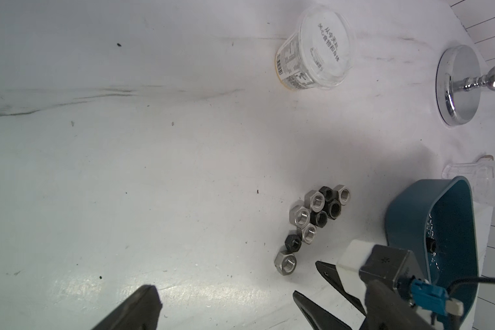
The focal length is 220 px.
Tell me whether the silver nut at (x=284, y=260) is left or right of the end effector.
right
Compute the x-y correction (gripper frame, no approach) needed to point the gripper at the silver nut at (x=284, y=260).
36 millimeters right, 124 millimeters down
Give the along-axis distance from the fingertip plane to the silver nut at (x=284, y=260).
about 128 millimeters
